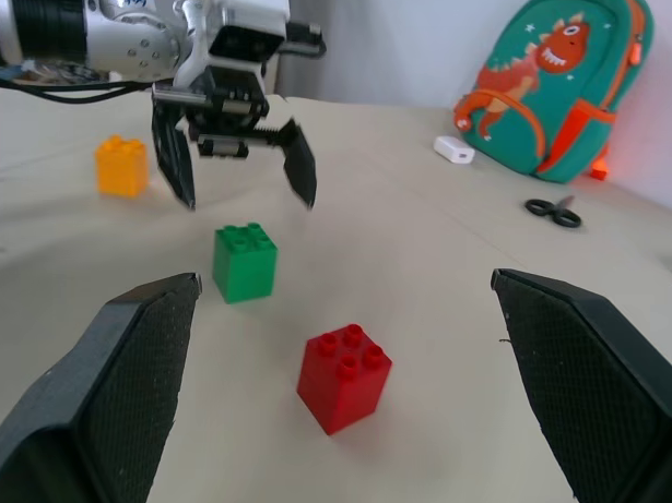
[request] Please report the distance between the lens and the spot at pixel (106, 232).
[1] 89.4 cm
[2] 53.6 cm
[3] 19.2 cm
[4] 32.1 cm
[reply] 4
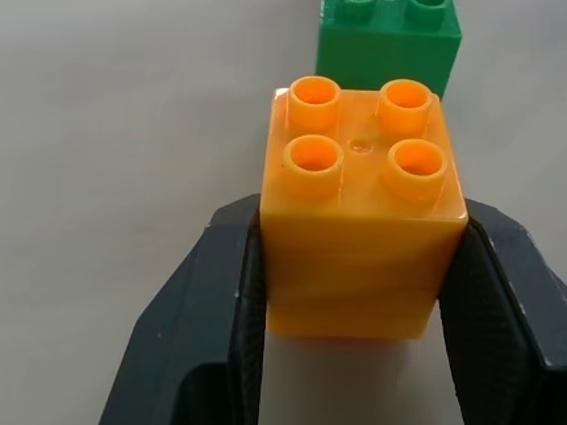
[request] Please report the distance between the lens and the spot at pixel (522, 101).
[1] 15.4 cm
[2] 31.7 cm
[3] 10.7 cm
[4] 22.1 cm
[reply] 1
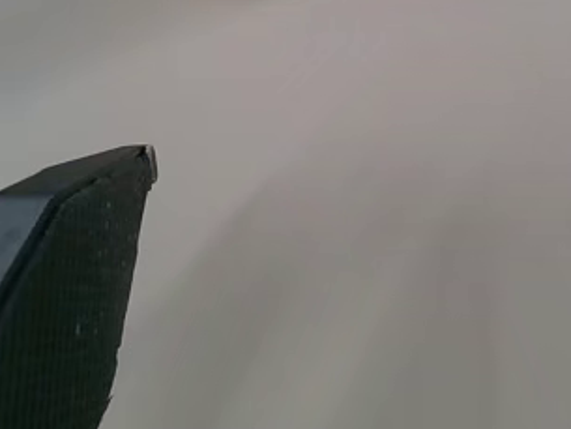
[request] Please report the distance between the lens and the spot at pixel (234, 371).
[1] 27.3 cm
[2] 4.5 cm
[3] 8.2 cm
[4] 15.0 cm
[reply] 4
